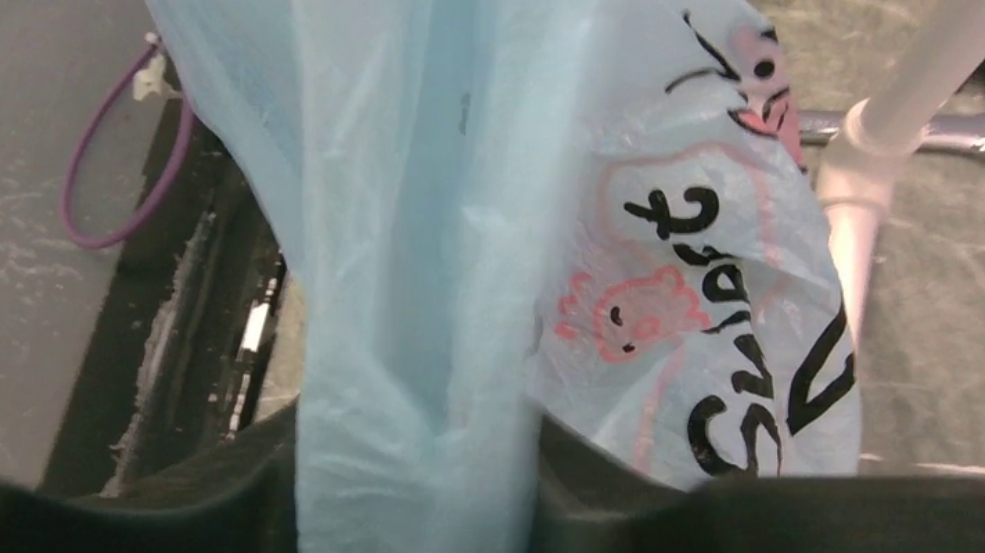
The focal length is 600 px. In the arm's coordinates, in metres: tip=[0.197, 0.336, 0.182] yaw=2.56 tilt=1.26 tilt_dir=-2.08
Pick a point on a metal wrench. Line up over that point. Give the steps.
Metal wrench: pixel (981, 135)
Going straight down, the gripper lands at: (420, 380)
Gap right in the image: about 0.254 m
Gap up in the image: about 0.158 m
Image right, in the arm's axes = (cos(yaw), sin(yaw)) = (cos(2.56), sin(2.56)) = (-0.836, 0.549)
Image up, in the arm's axes = (-sin(yaw), cos(yaw)) = (-0.549, -0.836)
Move = gap right * image right + gap up * image up = 0.254 * (-0.836, 0.549) + 0.158 * (-0.549, -0.836) = (-0.299, 0.007) m
Target = tip + move = (0.197, 0.336) + (-0.299, 0.007) = (-0.102, 0.343) m
Distance to move = sqrt((-0.299)^2 + 0.007^2) = 0.299 m
Lined up already (within 0.02 m)? 0.299 >= 0.02, so no
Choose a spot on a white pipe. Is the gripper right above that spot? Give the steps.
White pipe: pixel (973, 17)
Going straight down, the gripper lands at: (420, 380)
Gap right in the image: about 0.184 m
Gap up in the image: about 0.133 m
Image right, in the arm's axes = (cos(yaw), sin(yaw)) = (cos(2.56), sin(2.56)) = (-0.836, 0.549)
Image up, in the arm's axes = (-sin(yaw), cos(yaw)) = (-0.549, -0.836)
Move = gap right * image right + gap up * image up = 0.184 * (-0.836, 0.549) + 0.133 * (-0.549, -0.836) = (-0.227, -0.010) m
Target = tip + move = (0.197, 0.336) + (-0.227, -0.010) = (-0.030, 0.326) m
Distance to move = sqrt((-0.227)^2 + (-0.010)^2) = 0.227 m
Lined up (within 0.02 m)? 0.227 >= 0.02, so no
